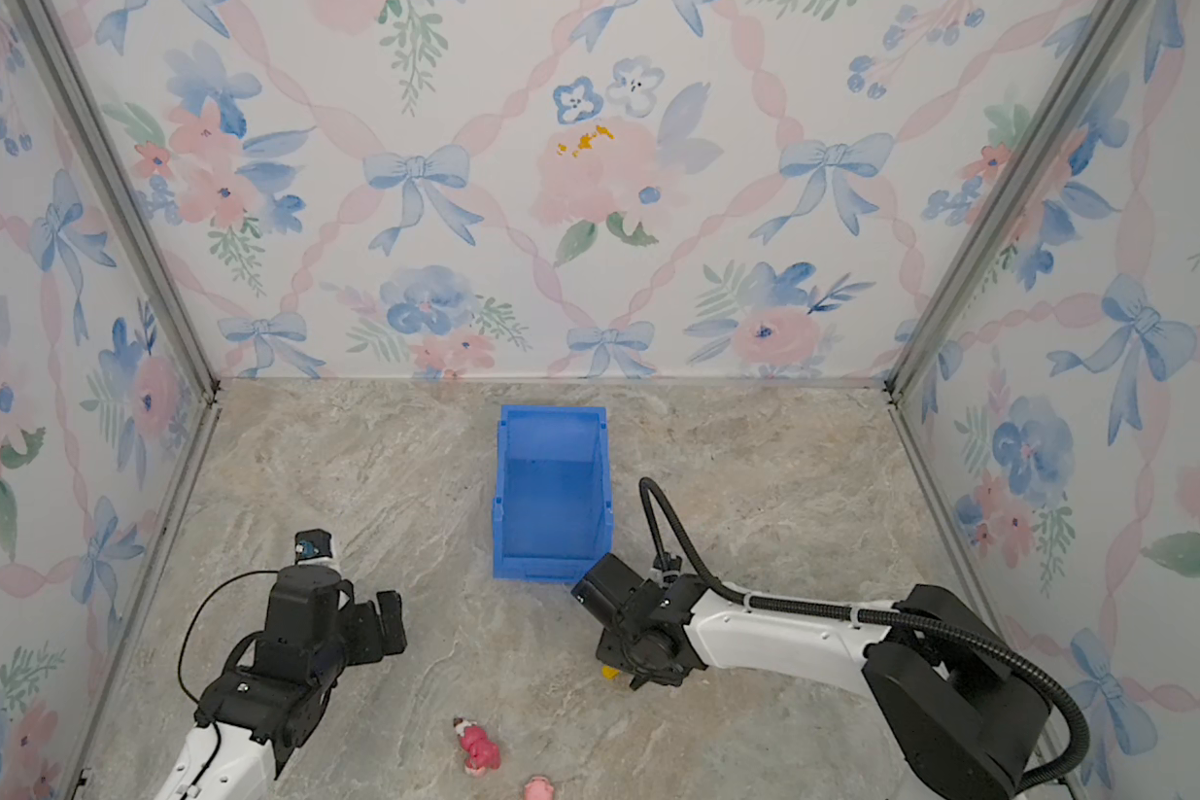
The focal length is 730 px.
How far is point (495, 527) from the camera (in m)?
0.94
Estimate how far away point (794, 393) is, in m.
1.22
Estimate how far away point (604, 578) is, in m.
0.74
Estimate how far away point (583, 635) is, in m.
0.95
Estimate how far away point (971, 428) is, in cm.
107.8
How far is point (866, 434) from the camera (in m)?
1.16
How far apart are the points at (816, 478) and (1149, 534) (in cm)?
39.7
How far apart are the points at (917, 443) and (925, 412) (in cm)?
5.2
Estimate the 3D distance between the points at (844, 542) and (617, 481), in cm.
33.3
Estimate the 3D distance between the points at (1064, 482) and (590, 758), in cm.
67.5
